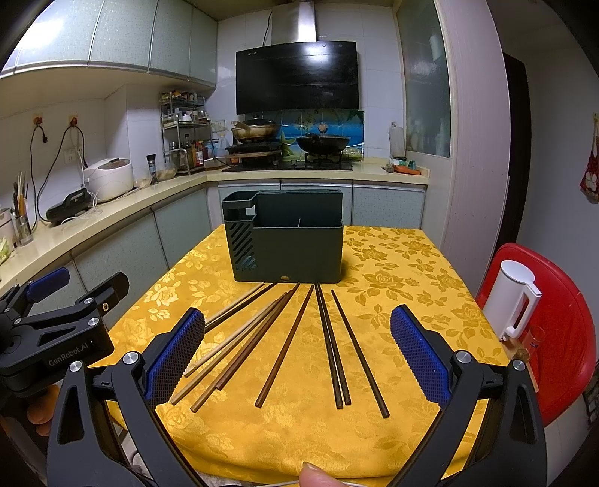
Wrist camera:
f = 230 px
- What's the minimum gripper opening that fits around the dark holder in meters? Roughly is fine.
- That'd be about 0.21 m.
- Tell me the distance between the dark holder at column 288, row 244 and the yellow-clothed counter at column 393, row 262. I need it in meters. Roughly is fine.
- Around 0.25 m.
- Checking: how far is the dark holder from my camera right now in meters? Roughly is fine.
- I'd say 0.40 m.
